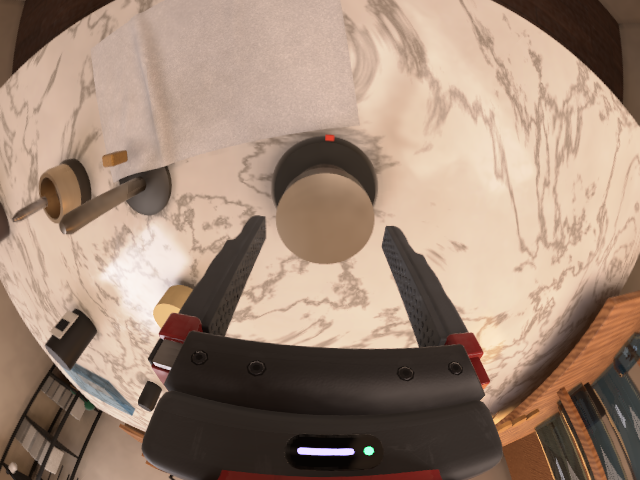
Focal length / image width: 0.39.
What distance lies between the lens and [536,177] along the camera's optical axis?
12.46 inches

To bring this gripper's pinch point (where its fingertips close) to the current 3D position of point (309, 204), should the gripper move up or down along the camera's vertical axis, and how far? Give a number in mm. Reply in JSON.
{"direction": "up", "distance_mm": 26}

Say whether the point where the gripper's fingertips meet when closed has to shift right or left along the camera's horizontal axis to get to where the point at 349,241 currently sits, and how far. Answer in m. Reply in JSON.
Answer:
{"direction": "right", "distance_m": 0.025}

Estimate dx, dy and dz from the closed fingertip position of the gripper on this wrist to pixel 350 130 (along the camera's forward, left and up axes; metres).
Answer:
(0.137, -0.037, 0.139)

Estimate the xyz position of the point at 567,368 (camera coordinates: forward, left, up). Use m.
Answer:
(0.415, -0.773, -0.401)

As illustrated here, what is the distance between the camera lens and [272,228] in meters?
0.373

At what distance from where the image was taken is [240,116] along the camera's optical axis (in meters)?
0.295

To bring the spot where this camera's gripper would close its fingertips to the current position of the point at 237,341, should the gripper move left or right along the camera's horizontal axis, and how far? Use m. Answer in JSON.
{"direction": "left", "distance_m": 0.025}

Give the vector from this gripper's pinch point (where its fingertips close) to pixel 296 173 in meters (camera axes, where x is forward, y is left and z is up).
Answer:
(0.130, 0.033, 0.077)

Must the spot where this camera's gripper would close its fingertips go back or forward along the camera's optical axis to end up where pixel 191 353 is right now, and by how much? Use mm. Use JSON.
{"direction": "back", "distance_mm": 115}

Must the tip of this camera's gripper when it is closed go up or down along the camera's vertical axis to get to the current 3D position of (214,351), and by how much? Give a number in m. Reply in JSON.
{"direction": "down", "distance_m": 0.034}

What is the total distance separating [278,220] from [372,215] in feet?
0.286

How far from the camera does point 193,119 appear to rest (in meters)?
0.293

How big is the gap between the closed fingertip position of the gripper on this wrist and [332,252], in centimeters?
7.7

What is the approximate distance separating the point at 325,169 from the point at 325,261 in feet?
0.296

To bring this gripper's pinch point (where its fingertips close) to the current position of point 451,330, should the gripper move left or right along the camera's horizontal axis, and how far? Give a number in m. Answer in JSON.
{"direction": "right", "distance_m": 0.045}

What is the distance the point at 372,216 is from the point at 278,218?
0.285 ft

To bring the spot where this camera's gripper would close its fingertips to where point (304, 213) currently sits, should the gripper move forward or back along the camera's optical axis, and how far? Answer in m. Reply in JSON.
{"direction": "forward", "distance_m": 0.056}

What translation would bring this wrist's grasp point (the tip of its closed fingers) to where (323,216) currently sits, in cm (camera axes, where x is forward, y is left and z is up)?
(5.7, 0.0, 1.6)

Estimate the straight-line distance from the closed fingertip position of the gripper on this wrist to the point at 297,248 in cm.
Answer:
7.9
